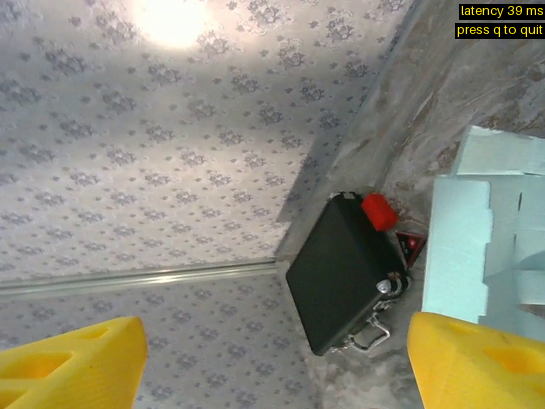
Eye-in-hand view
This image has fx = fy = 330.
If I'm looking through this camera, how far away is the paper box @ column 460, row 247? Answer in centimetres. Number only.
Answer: 21.1
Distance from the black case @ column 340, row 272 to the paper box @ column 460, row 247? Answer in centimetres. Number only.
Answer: 39.6
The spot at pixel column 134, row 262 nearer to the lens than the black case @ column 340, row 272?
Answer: Nope.
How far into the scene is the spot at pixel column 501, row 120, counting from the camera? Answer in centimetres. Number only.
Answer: 39.3
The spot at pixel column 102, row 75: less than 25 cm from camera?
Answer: Nope.
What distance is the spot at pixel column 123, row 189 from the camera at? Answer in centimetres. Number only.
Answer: 67.1
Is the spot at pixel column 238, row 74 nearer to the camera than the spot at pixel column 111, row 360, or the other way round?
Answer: spot at pixel column 111, row 360
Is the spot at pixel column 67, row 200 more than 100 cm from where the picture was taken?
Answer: Nope.
